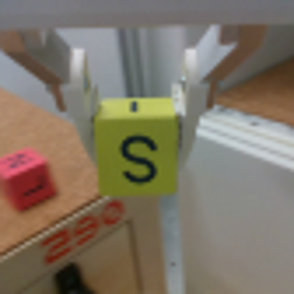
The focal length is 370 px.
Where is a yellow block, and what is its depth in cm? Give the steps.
Position in the image: (138, 138)
Edges: (96, 147), (176, 147)
Size in the image = 176 - 96 = 80 px
True size ≈ 3.8 cm
Distance from the camera = focal length * true size / size in the image = 370 * 3.8 / 80 = 17.6 cm
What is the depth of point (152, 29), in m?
0.732
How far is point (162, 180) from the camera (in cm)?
18.3
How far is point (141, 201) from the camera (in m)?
0.344
